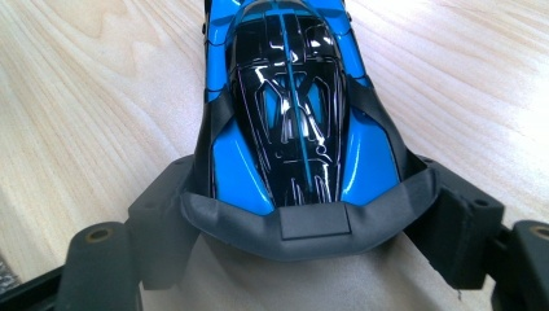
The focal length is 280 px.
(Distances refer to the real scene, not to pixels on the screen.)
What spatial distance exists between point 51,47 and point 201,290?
0.514 feet

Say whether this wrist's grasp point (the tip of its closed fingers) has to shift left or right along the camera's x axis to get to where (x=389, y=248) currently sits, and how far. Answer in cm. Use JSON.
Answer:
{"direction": "right", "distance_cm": 3.1}

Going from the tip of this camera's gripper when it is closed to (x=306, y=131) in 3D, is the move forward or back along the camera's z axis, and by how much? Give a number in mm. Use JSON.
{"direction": "back", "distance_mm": 36}

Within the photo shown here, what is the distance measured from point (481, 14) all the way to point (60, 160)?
228 mm

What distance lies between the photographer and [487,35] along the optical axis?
0.151 m

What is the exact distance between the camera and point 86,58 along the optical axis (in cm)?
14.9

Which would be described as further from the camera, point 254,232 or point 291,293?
point 291,293

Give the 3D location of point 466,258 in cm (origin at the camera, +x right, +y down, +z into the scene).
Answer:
(4.5, 2.4, 6.5)

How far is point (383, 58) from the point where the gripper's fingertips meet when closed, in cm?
8.0

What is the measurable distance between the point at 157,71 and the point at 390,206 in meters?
0.128

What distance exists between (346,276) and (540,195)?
82 millimetres

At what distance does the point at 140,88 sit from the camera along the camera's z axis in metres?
0.137

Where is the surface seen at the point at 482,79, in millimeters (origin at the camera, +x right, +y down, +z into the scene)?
(101, -37, 136)

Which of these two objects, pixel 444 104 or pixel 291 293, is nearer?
pixel 291 293

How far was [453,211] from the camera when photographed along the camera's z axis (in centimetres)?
6.5

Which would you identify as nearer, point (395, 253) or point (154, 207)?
point (154, 207)

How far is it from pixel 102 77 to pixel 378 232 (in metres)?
0.147

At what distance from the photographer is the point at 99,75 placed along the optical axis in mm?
142

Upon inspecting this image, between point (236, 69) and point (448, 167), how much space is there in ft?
0.300

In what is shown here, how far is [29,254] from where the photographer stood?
0.323 feet

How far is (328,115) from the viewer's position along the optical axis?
7.8 centimetres

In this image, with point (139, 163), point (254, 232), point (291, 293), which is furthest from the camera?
point (139, 163)

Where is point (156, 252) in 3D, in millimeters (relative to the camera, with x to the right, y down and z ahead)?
(-26, 22, 63)

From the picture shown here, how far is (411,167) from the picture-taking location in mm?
82

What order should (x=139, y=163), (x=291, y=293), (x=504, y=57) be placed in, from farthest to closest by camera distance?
(x=504, y=57)
(x=139, y=163)
(x=291, y=293)

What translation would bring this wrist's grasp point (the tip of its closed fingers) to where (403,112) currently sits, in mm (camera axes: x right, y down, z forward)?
(50, -26, 14)

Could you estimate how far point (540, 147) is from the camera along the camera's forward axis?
0.382 feet
